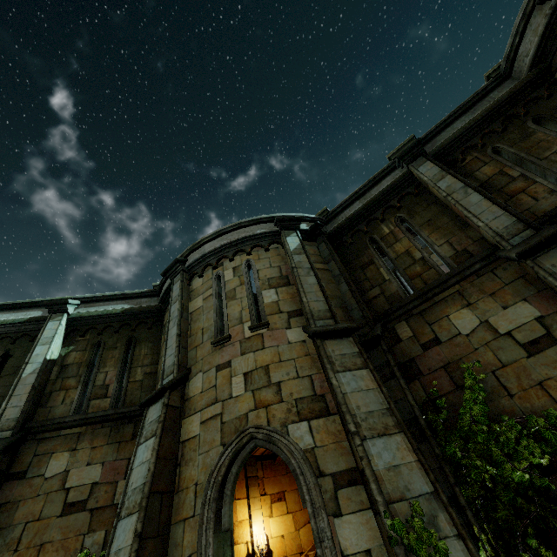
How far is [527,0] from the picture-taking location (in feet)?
21.8

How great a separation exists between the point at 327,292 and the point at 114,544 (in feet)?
21.0

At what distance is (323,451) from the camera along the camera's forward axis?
4660 millimetres

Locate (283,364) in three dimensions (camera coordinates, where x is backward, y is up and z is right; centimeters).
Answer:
(-597, -184, 10)

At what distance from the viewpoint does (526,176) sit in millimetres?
6277

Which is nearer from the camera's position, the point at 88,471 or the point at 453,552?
the point at 453,552

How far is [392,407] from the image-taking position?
4617mm

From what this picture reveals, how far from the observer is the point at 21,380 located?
306 inches

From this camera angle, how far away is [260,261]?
27.7 ft

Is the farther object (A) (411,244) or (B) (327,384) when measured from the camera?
(A) (411,244)

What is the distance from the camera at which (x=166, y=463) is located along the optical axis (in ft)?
17.4

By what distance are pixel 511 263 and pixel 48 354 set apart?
12.2m

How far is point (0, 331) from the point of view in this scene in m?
9.13

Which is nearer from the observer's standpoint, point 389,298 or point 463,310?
point 463,310

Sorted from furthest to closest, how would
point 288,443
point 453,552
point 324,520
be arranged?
point 288,443, point 324,520, point 453,552

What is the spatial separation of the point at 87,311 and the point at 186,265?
407 cm

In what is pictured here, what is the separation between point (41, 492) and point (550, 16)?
623 inches

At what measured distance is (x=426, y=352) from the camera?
586cm

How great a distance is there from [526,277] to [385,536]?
507 centimetres

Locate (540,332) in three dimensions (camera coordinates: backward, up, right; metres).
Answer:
(-4.77, -0.93, 4.49)

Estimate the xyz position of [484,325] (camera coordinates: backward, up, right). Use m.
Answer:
(-5.40, -0.90, 3.99)

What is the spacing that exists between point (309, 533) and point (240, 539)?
2.73 meters

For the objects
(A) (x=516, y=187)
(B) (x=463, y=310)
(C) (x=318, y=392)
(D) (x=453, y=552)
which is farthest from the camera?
(A) (x=516, y=187)
